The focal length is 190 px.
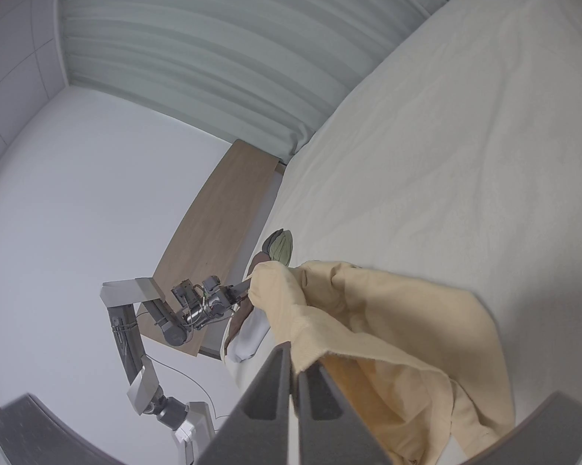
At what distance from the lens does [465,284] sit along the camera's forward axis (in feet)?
0.488

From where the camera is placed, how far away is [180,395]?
748mm

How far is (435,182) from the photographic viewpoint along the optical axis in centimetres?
23.5

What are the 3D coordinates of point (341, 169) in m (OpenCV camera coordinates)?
(0.154, -0.196, 0.574)

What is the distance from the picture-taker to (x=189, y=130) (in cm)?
137.0

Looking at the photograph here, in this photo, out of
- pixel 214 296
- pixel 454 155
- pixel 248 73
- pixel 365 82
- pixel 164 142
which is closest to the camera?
pixel 454 155

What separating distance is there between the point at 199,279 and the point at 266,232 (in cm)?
46.7

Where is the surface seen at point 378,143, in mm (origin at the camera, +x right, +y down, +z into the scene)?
(217, -225, 434)

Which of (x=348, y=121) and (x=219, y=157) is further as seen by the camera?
(x=219, y=157)

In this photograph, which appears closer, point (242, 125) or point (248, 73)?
point (248, 73)

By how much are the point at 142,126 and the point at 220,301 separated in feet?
5.349

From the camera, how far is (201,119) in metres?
1.281

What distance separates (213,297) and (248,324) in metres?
0.207

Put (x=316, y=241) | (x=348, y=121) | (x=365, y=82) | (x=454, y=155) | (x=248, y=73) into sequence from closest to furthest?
(x=454, y=155) → (x=316, y=241) → (x=348, y=121) → (x=365, y=82) → (x=248, y=73)

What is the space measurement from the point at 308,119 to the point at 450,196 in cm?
122.1

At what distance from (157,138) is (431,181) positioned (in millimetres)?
1715

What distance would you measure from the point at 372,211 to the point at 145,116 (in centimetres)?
186.4

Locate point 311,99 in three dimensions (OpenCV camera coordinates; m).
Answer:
(0.126, -0.834, 1.069)

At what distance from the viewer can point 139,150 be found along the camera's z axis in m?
1.136

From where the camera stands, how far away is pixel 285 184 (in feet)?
4.150

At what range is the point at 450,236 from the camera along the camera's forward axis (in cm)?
18.7

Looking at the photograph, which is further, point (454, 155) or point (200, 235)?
point (200, 235)

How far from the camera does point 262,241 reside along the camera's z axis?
1.042 meters
